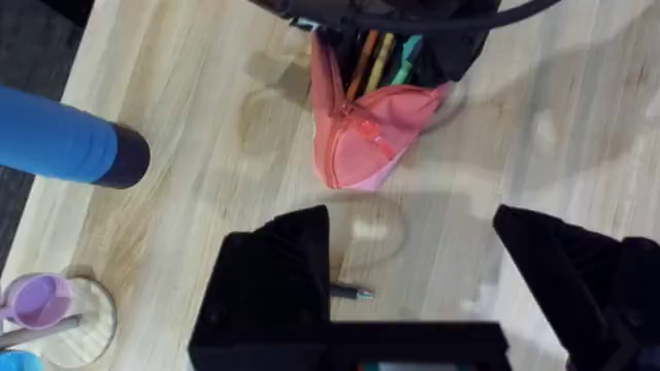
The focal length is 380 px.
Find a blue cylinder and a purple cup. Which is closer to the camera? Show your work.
Blue cylinder: pixel (63, 144), depth ≈ 34.3 cm
Purple cup: pixel (37, 294), depth ≈ 38.9 cm
Comparison: 34.3 < 38.9
Closer to the camera: blue cylinder
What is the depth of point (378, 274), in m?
0.401
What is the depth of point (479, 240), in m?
0.390
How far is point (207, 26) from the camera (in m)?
0.467
